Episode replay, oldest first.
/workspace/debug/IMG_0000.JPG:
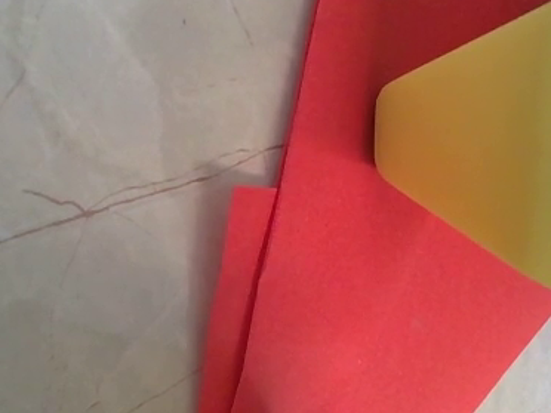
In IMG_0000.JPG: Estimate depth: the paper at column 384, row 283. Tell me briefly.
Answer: Looks like 10.5 cm.
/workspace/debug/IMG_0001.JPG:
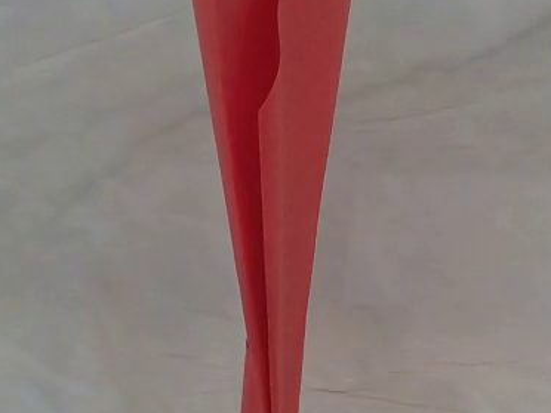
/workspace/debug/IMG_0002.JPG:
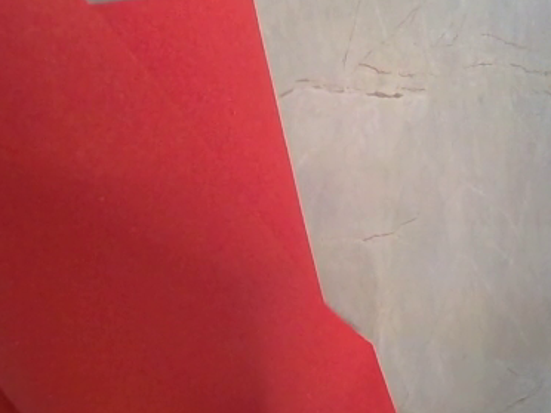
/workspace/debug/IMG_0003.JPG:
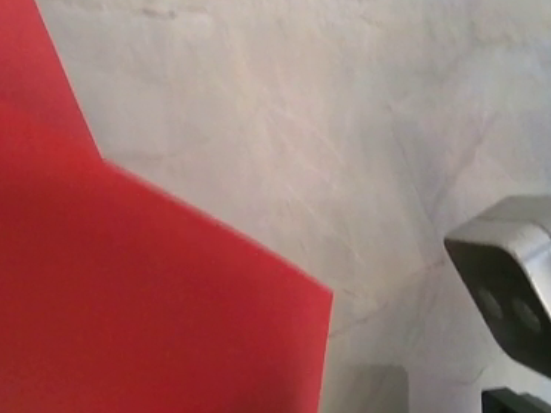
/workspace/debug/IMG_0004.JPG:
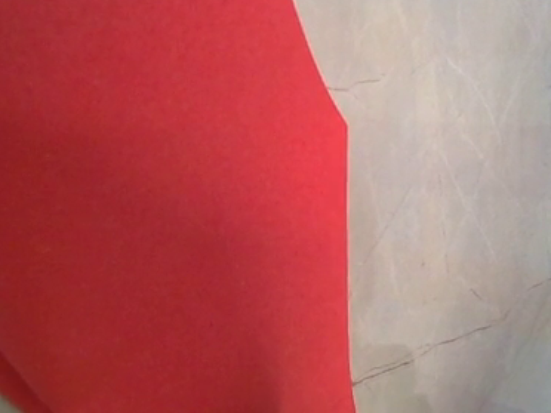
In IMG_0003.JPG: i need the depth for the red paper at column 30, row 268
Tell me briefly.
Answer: Maybe 9.3 cm.
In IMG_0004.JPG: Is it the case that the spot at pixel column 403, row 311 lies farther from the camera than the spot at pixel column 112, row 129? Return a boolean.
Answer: true
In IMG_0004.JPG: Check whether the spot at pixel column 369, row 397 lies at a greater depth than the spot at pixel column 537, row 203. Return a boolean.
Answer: false
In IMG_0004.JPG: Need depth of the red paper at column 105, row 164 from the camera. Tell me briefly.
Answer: Somewhere near 6.6 cm.
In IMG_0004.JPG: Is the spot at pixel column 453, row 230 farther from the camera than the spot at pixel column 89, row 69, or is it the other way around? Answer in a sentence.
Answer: The spot at pixel column 453, row 230 is the more distant one.
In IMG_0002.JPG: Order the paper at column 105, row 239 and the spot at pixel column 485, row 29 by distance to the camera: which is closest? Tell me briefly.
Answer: The paper at column 105, row 239, I think.
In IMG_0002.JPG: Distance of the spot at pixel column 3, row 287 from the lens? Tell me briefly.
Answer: Somewhere near 6.9 cm.
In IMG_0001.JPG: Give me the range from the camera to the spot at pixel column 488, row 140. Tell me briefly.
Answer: About 20.9 cm from the camera.
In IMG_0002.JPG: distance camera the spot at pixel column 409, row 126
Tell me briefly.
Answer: About 11.9 cm from the camera.
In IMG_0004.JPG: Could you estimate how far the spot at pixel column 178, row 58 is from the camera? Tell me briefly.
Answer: Approximately 7.1 cm.
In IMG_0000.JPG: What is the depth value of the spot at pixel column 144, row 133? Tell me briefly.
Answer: 7.8 cm, roughly.
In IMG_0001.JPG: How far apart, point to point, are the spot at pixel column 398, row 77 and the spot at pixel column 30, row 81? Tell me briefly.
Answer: Roughly 14.7 cm in a straight line.
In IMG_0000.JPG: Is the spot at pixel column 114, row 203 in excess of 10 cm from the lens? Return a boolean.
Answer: false
